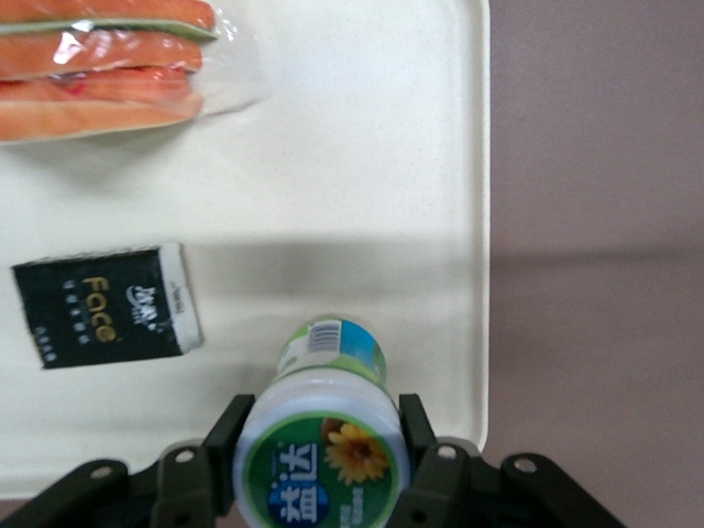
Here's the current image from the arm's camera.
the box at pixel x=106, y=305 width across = 2.0 in
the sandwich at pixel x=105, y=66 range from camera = 5.9 in
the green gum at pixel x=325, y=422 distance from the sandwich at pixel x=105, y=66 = 5.7 in
